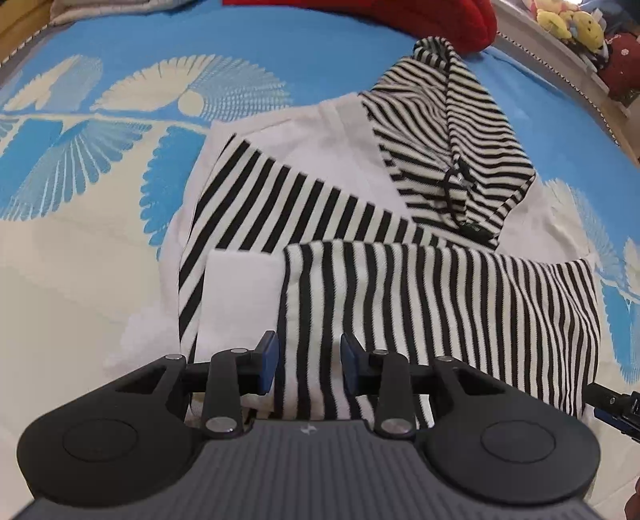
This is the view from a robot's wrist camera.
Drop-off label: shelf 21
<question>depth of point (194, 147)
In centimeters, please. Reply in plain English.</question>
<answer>26.8 centimeters, roughly.</answer>
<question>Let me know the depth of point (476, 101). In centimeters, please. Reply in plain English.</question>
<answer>Close to 34.1 centimeters.</answer>
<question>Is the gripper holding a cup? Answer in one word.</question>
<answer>No</answer>
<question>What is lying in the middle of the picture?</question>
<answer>It is a black and white striped garment with a hood.</answer>
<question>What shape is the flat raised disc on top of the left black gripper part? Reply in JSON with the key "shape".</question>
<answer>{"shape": "circle"}</answer>
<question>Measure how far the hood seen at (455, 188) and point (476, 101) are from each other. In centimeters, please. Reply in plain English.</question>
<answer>Around 20.8 centimeters, point to point.</answer>
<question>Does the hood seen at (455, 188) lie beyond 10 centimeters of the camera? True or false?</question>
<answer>true</answer>
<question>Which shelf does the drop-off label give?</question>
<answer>Shelf 21</answer>
